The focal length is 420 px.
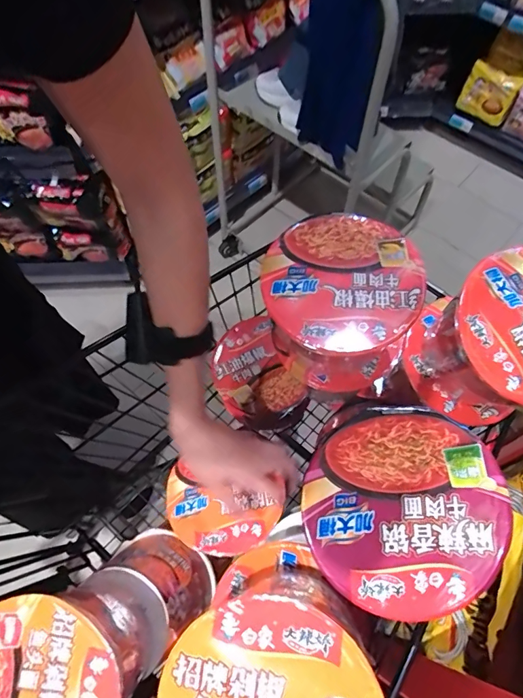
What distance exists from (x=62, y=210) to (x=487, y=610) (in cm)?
129.4

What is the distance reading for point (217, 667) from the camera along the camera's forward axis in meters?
0.266

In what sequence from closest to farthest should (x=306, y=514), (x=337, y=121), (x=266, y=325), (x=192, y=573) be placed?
(x=306, y=514)
(x=192, y=573)
(x=266, y=325)
(x=337, y=121)

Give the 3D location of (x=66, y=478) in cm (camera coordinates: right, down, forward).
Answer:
(-26.9, 18.0, 58.8)

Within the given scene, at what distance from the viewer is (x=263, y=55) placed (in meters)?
1.438

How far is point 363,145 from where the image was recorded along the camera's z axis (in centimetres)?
103.4

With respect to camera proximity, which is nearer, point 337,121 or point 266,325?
point 266,325

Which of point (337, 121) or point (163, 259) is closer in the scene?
point (163, 259)

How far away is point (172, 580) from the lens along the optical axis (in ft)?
1.507

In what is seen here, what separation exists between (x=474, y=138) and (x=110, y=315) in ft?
5.835

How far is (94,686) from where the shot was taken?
0.318m

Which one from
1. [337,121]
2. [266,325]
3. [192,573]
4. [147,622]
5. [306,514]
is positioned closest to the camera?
[306,514]

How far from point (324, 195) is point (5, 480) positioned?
1586mm

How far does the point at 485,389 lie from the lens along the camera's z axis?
368 millimetres

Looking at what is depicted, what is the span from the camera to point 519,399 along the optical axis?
13.41 inches

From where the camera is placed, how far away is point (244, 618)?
0.271 metres

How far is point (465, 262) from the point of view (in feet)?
5.589

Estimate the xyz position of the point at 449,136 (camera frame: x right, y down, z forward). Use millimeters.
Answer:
(912, -1024, 2069)

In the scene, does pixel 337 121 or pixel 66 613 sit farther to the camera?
pixel 337 121

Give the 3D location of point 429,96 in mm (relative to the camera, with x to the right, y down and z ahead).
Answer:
(820, -1217, 2091)

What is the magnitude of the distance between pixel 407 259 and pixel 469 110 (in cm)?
201.5

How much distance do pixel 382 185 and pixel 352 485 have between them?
4.333 ft

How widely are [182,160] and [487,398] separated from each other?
0.332 meters
